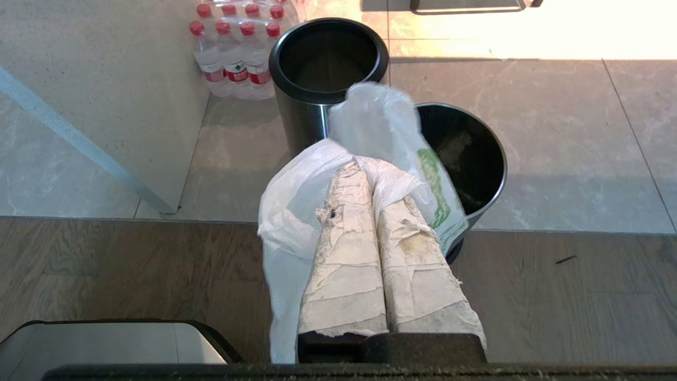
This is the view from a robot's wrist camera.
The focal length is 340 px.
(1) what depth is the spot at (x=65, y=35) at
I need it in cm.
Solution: 50 cm.
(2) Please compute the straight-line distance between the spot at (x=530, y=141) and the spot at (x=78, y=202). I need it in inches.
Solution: I'd say 45 in.
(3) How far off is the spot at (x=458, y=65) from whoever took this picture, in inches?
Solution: Its depth is about 39 in.
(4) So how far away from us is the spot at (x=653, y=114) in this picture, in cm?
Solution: Looks like 90 cm.
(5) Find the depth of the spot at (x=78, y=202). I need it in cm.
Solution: 84 cm from the camera.
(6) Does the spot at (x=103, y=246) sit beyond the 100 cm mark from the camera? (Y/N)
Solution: N.
